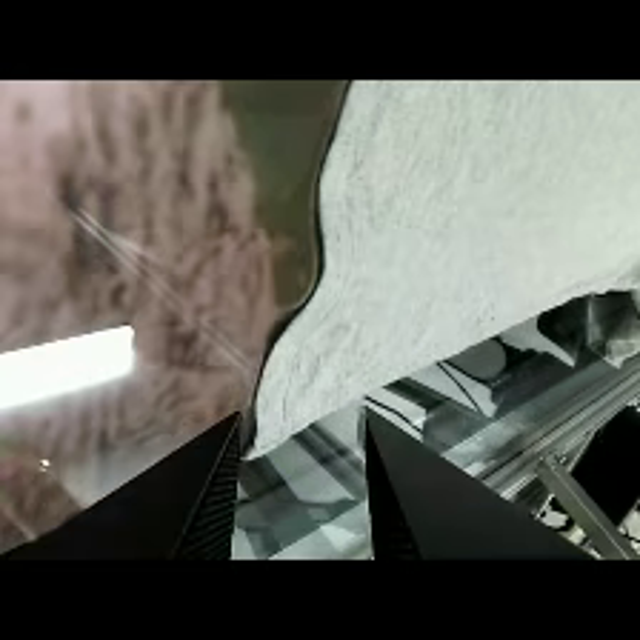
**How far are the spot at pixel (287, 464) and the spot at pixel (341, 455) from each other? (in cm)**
About 4.0 centimetres.

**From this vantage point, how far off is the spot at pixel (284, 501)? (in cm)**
About 34.6 centimetres.

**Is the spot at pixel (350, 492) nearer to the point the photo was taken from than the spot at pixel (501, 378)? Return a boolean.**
True

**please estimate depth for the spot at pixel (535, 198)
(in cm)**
About 34.1 centimetres.

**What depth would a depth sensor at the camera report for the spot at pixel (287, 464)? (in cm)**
About 32.9 centimetres.

